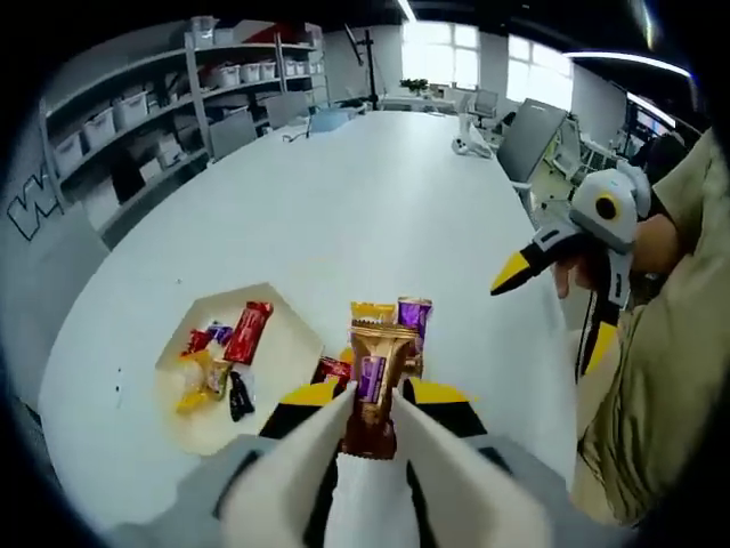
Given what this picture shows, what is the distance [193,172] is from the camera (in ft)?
5.489

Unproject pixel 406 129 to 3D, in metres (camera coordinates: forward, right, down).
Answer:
(0.904, 0.159, -0.631)

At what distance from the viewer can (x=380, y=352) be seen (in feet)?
0.448

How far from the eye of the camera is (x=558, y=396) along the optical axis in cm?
17.3

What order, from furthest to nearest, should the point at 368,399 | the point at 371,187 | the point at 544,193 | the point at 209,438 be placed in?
the point at 544,193 > the point at 371,187 > the point at 209,438 > the point at 368,399

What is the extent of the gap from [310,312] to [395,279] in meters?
0.112

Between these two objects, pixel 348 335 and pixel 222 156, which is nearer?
pixel 348 335

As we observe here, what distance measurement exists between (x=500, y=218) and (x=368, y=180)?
0.292 meters

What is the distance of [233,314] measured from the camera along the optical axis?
26.4 centimetres

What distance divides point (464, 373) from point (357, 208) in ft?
1.082

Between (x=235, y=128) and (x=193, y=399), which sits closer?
(x=193, y=399)

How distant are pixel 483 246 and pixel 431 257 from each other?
91 mm

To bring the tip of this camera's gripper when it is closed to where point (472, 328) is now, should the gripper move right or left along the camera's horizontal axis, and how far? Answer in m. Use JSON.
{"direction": "right", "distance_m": 0.116}

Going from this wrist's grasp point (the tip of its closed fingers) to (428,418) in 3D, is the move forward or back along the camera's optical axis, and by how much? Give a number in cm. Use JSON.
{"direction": "back", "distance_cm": 5.6}

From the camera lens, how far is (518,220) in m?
0.389

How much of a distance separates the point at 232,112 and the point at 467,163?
282.2 cm

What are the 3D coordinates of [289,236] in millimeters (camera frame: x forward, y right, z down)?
(380, -134, -63)

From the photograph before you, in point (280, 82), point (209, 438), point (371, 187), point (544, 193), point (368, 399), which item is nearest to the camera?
point (368, 399)

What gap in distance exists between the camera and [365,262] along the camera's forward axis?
12.91 inches

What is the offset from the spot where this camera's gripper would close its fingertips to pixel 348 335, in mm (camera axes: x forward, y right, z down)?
(127, -20, 13)

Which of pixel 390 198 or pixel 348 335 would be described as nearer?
pixel 348 335

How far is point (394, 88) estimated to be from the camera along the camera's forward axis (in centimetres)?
261.2

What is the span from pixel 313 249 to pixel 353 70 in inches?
175.47

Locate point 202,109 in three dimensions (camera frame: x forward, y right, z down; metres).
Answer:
(1.317, -1.443, -1.428)

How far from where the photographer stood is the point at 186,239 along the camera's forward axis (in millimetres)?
416

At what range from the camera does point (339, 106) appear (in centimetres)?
125.6

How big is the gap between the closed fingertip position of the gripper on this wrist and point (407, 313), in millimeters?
134
